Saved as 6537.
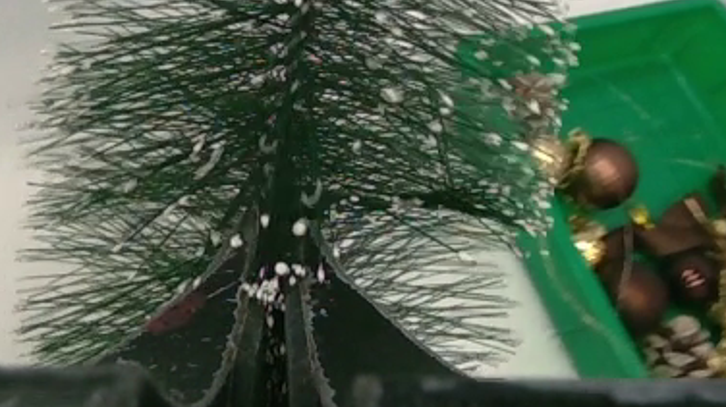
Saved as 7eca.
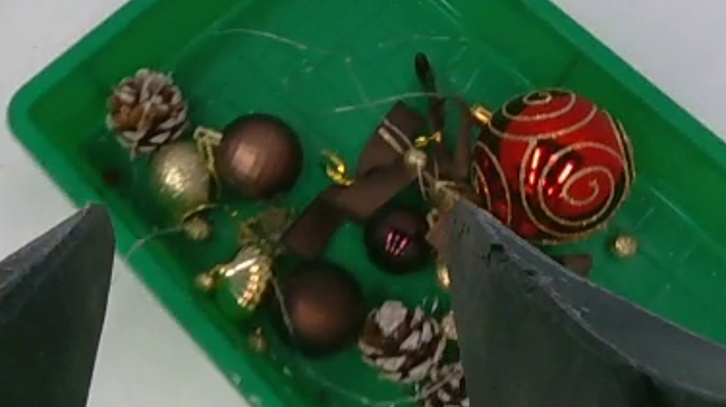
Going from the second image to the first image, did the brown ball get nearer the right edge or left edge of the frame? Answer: Right edge.
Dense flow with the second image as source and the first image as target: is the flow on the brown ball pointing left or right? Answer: Right.
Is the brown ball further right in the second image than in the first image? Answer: No.
